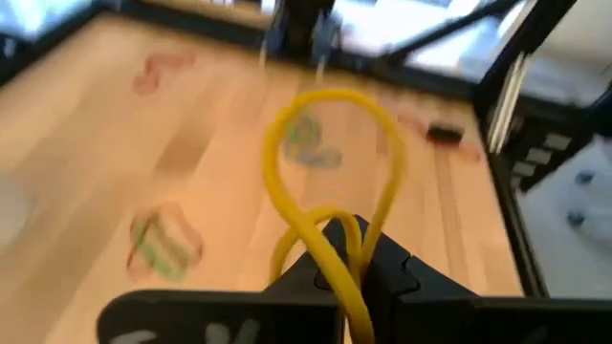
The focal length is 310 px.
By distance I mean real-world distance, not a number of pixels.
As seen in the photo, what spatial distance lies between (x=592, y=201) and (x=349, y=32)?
6.039 feet

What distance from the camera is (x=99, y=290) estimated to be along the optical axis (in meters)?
0.29

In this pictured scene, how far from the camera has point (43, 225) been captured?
0.32 metres

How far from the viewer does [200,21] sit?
23.34 inches

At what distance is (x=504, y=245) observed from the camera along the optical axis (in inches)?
15.82

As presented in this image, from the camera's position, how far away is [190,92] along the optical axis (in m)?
0.48

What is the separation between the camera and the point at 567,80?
2.60 metres

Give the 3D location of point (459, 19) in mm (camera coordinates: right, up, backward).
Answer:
(234, 242, -476)

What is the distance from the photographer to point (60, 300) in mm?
278

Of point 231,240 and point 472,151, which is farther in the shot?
point 472,151

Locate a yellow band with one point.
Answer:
(330,182)

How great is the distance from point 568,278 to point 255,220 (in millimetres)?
1607

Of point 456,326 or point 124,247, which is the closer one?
point 456,326

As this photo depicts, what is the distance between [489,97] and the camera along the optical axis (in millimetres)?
561

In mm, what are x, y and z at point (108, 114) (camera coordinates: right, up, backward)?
(-277, 84, -424)

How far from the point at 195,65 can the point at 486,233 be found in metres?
0.52

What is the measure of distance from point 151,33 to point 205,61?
12.5 centimetres

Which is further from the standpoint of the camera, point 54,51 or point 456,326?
point 54,51
